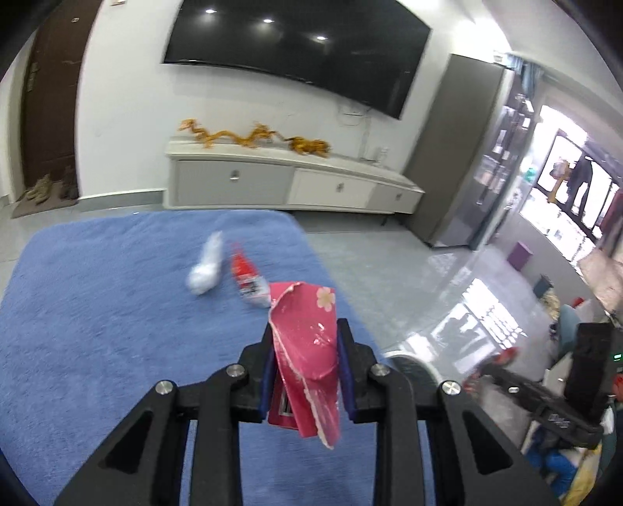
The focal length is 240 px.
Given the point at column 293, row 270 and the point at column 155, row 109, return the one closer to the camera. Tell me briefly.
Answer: The point at column 293, row 270 is closer.
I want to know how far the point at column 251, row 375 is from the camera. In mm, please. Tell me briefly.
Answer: About 80 mm from the camera.
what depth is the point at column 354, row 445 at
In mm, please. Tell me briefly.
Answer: Roughly 195 mm from the viewpoint.
